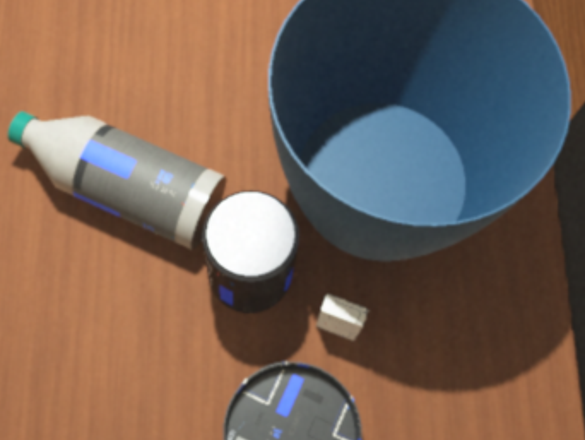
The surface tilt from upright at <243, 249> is 90 degrees.
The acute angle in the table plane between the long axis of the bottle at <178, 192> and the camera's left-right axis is 24 degrees.
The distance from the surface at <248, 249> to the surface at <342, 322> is 10.9 centimeters.
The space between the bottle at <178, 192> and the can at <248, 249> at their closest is 1.4 centimeters.
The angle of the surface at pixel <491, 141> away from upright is 13 degrees.
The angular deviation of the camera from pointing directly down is 20 degrees.
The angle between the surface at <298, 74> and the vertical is 10 degrees.
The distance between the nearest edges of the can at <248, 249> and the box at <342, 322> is 3.4 centimeters.
